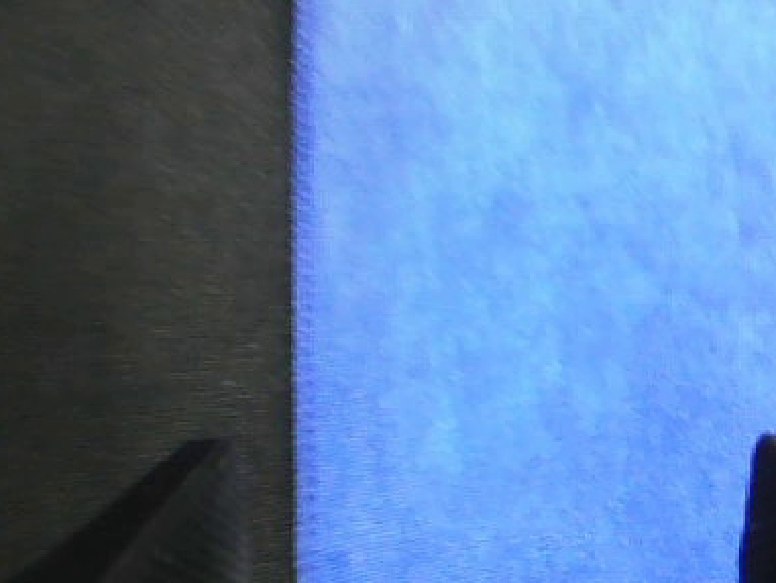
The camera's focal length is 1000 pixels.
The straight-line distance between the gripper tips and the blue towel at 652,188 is 227 mm.
